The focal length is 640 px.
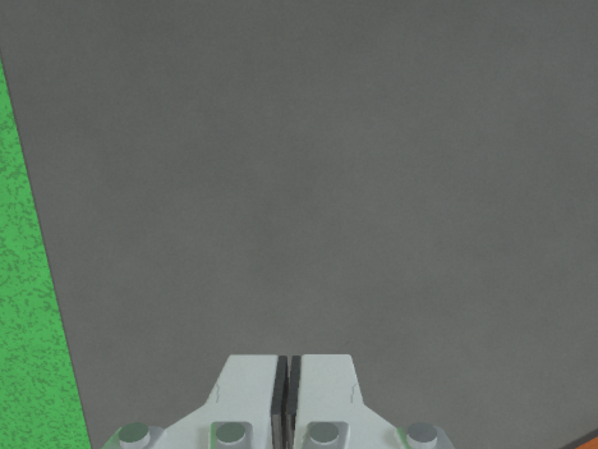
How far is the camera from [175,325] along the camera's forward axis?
0.290 m

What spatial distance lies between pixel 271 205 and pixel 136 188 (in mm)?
54

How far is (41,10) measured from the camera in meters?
0.229

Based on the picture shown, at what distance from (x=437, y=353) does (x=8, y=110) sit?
0.994 m

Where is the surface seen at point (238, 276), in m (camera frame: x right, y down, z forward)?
(-0.026, 0.023, 0.276)

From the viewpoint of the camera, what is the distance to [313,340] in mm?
291

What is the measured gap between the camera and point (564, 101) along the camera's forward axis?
235 mm

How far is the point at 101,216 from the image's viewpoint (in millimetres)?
265

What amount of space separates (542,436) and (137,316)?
0.209 metres

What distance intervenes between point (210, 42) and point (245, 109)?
0.027 meters

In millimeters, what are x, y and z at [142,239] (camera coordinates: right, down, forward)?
(-65, 7, 270)

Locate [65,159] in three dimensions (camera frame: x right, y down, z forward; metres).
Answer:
(-0.091, -0.025, 0.254)

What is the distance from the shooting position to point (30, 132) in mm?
250

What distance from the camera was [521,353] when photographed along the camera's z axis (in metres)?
0.290

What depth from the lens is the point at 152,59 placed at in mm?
235

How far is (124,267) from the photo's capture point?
10.88 inches
